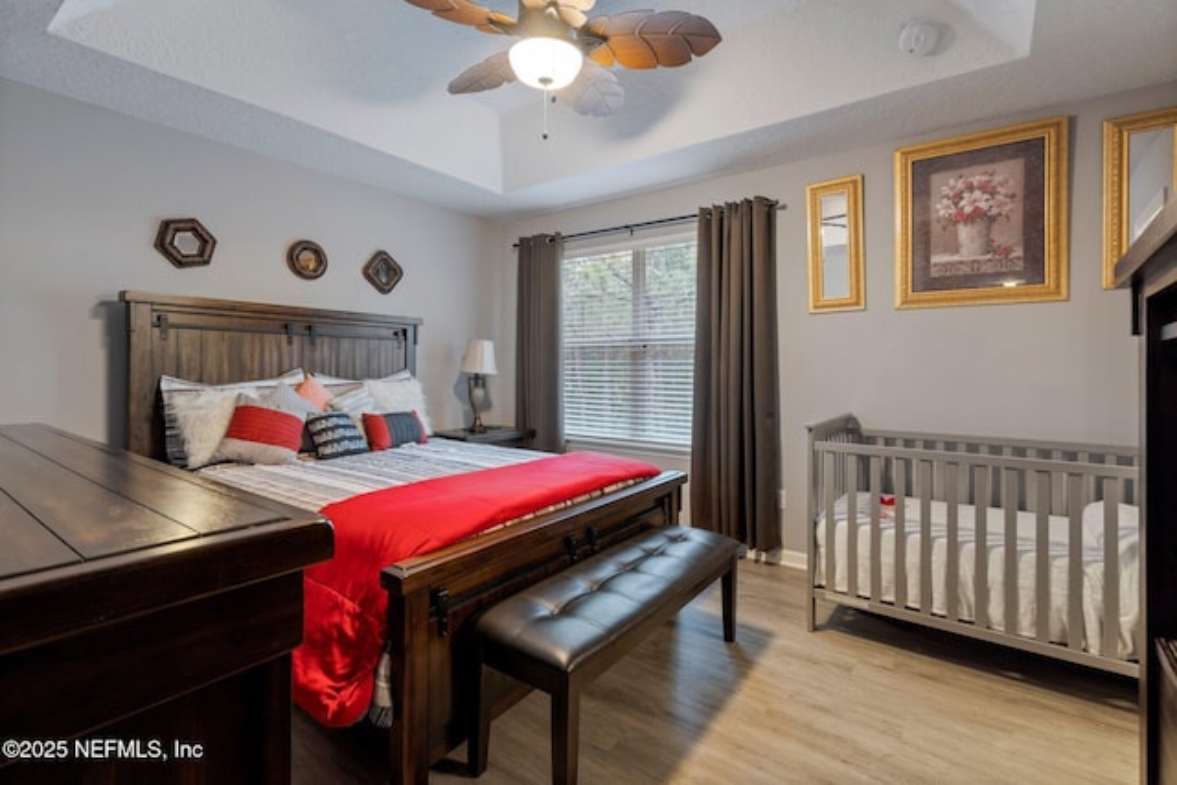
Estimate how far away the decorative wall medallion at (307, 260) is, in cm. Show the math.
Edge pixels: (285, 260), (327, 260)
Actual size ≈ 26.1 cm
Size in the image = 327 - 285 = 42 px
Focal length ≈ 570 px
Depth = focal length * actual size / size in the image = 570 * 26.1 / 42 = 354.2 cm
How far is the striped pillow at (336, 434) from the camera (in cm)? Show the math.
Edge pixels: (305, 434), (364, 434)
Actual size ≈ 31.5 cm
Size in the image = 364 - 305 = 59 px
Depth = focal length * actual size / size in the image = 570 * 31.5 / 59 = 304.3 cm
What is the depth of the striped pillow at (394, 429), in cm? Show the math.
Edge pixels: (364, 433), (422, 423)
Actual size ≈ 34.7 cm
Size in the image = sqrt((422 - 364)^2 + (433 - 423)^2) = 59 px
Depth = focal length * actual size / size in the image = 570 * 34.7 / 59 = 335.2 cm
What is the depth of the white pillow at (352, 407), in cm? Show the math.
Edge pixels: (330, 403), (364, 430)
Actual size ≈ 26.2 cm
Size in the image = sqrt((364 - 330)^2 + (430 - 403)^2) = 43 px
Depth = focal length * actual size / size in the image = 570 * 26.2 / 43 = 347.3 cm
